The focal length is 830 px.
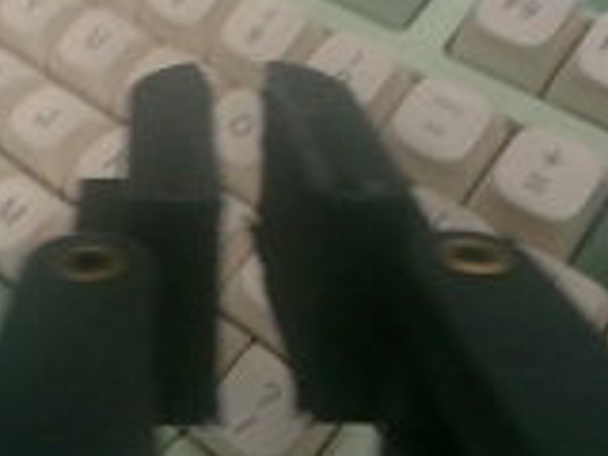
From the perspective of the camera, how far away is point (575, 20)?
14.9 cm

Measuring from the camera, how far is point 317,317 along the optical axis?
8.4 cm

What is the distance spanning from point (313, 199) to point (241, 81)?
79mm

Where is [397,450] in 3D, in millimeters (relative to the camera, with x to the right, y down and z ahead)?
(8, 20, 81)

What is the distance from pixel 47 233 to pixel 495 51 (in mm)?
86

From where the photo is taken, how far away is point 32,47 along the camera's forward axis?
16.2 cm

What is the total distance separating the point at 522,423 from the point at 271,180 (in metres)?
0.046

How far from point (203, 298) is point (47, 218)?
0.072 metres

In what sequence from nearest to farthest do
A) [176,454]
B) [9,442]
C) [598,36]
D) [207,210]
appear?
[9,442] → [207,210] → [176,454] → [598,36]

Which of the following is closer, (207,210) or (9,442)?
(9,442)

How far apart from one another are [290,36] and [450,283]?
0.291 feet

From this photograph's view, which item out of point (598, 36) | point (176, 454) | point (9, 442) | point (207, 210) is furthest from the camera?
point (598, 36)

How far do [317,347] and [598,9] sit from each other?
0.349 ft

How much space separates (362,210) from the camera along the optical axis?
0.266ft

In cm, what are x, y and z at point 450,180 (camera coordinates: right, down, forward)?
(2.4, -0.8, 14.2)

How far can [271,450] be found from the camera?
12.2 cm

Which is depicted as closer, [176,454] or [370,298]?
[370,298]

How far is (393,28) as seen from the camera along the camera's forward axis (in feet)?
0.531

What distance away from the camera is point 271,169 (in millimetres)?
99

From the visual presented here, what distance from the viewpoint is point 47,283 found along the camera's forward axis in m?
0.070

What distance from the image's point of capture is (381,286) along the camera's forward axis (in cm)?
8.3

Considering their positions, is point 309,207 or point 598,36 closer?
point 309,207

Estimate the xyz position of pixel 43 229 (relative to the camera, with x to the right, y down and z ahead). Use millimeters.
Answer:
(-46, 1, 142)
